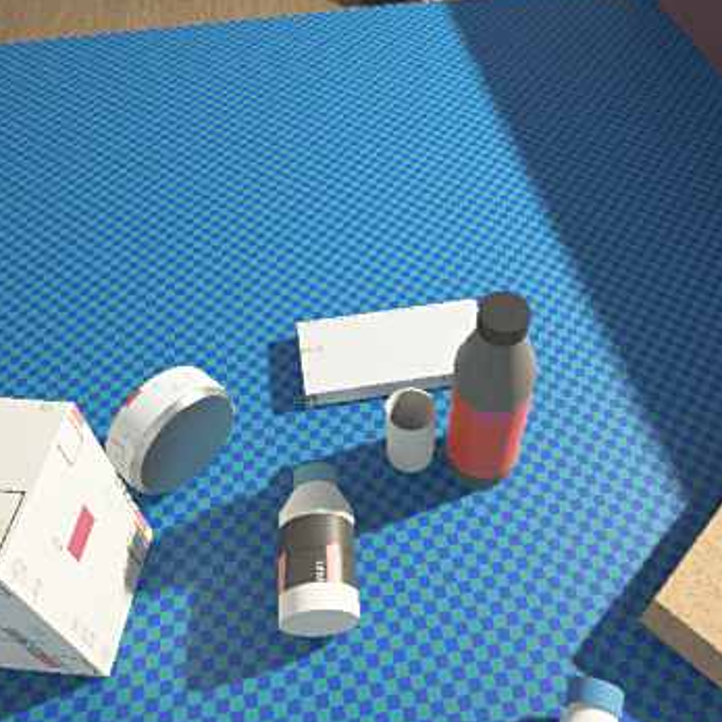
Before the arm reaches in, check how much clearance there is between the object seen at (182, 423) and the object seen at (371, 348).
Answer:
5.4 cm
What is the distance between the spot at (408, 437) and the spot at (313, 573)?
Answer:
10.7 cm
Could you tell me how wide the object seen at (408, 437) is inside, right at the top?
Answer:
3.2 cm
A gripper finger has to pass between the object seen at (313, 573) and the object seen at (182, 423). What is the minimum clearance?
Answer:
6.1 cm
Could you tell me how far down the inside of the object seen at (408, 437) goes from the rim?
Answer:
5.4 cm
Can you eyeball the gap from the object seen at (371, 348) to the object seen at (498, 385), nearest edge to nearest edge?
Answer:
3.8 cm
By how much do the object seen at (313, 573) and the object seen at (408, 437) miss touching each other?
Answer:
4.1 cm
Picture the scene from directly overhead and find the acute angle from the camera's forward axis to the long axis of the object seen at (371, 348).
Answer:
85 degrees
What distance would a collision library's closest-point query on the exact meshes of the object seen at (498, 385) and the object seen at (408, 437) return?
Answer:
0.8 cm
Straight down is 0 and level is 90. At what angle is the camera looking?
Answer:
37 degrees
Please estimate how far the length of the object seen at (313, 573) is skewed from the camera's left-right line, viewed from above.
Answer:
86 degrees
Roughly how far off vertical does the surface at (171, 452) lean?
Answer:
0 degrees
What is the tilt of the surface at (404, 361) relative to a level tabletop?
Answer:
0 degrees
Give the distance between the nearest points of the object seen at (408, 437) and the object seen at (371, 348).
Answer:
3.4 cm
